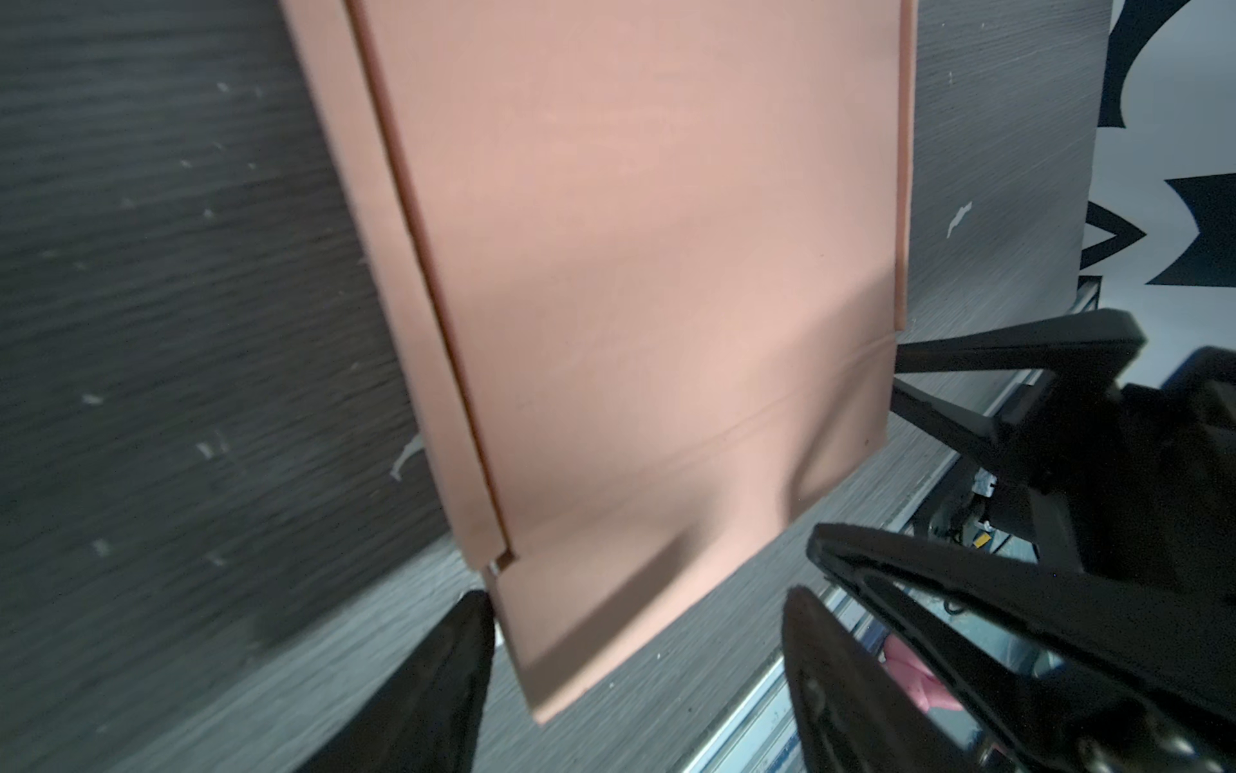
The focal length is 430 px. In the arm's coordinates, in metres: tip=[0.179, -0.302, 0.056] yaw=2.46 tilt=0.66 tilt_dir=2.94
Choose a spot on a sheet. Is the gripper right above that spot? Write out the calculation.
Sheet: pixel (636, 268)
Going straight down, the gripper lands at: (613, 602)
Gap right in the image: about 0.004 m
Gap up in the image: about 0.070 m
Image right, in the arm's axes = (cos(yaw), sin(yaw)) = (cos(2.46), sin(2.46)) = (-0.777, 0.630)
Image up, in the arm's axes = (-sin(yaw), cos(yaw)) = (-0.630, -0.777)
Move = gap right * image right + gap up * image up = 0.004 * (-0.777, 0.630) + 0.070 * (-0.630, -0.777) = (-0.047, -0.052) m
Target = tip + move = (0.179, -0.302) + (-0.047, -0.052) = (0.132, -0.354) m
Length of the move = sqrt((-0.047)^2 + (-0.052)^2) = 0.070 m
Lined up (within 0.02 m)? 0.070 >= 0.02, so no
